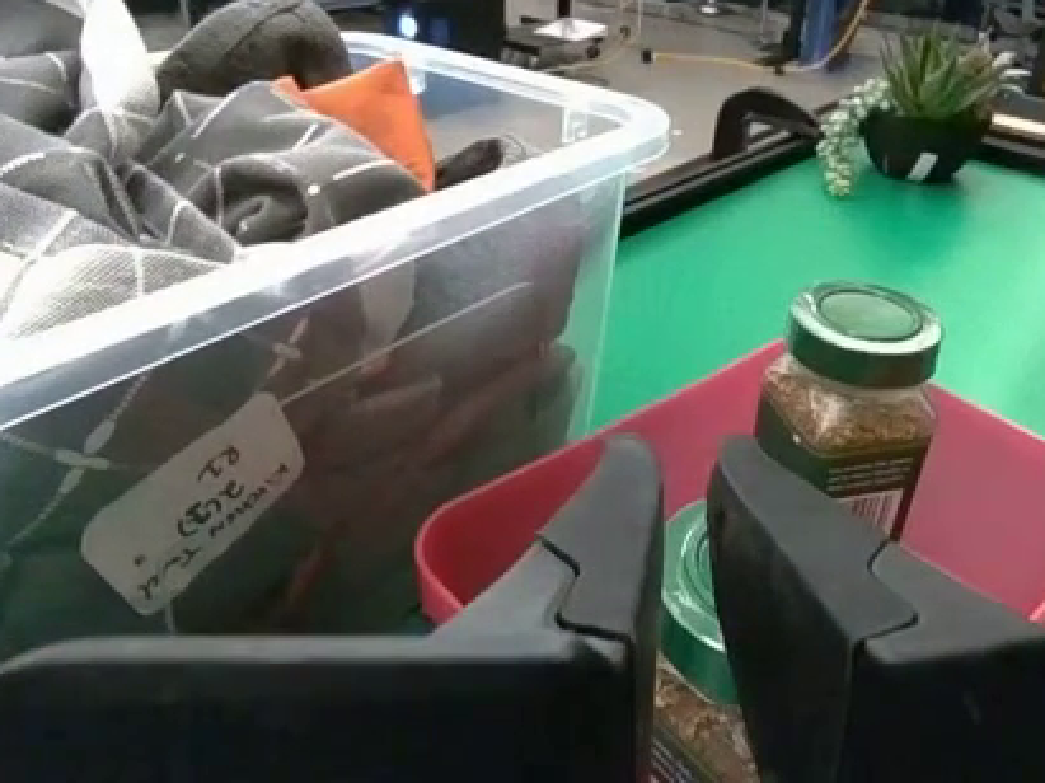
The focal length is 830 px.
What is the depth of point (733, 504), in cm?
8.6
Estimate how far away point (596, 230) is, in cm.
27.0
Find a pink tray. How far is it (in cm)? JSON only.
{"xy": [1020, 509], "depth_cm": 27.6}
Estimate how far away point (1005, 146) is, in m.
0.743
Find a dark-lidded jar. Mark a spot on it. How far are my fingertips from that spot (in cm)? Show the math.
Where the fingertips would meet: pixel (679, 479), depth ≈ 11.0 cm
Dark-lidded jar: pixel (845, 408), depth ≈ 23.9 cm
Forward = object depth - fingertip depth = 23.9 - 11.0 = 12.9 cm
Right of the fingertips ≈ 6.0 cm
Down from the fingertips ≈ 0.2 cm
Distance = sqrt(forward^2 + right^2 + down^2) = sqrt(12.9^2 + 6.0^2 + 0.2^2) = 14.2 cm
